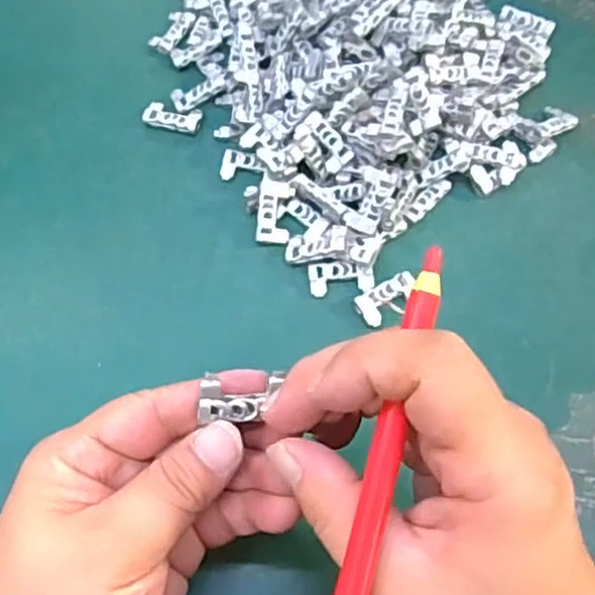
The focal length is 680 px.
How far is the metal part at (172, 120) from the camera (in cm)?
37.0
